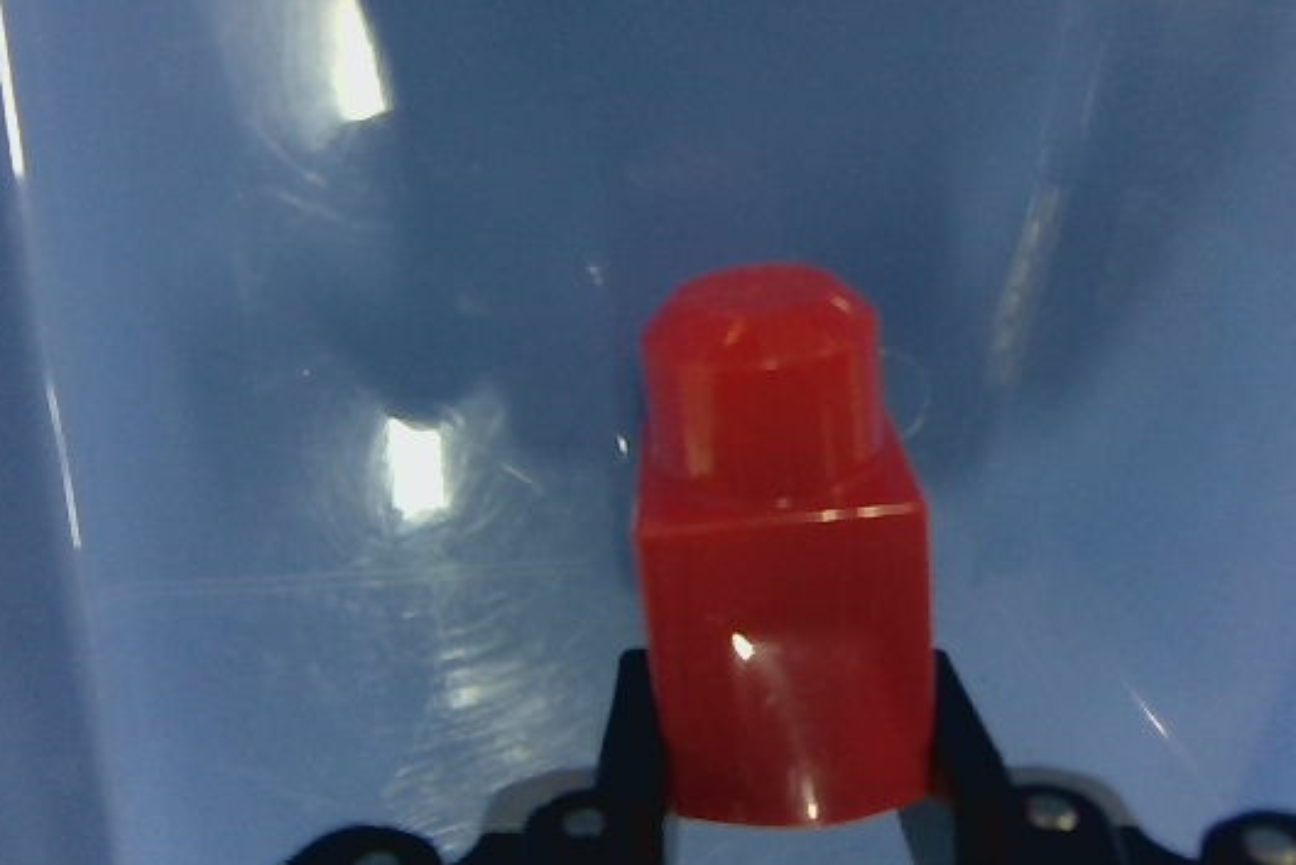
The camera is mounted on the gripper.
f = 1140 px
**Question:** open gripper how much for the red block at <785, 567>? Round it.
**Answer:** 3 centimetres

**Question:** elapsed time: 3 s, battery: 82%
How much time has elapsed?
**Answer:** 3 seconds have elapsed.

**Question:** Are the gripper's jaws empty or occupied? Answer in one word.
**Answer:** Occupied

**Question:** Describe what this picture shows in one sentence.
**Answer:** A black gripper holds a shiny red block with a narrower rounded end over a glossy blue surface with bright reflections.

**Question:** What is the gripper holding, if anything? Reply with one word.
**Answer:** Block

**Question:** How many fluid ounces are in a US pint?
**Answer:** 16 fluid ounces

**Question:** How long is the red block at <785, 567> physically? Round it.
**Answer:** 7 centimetres

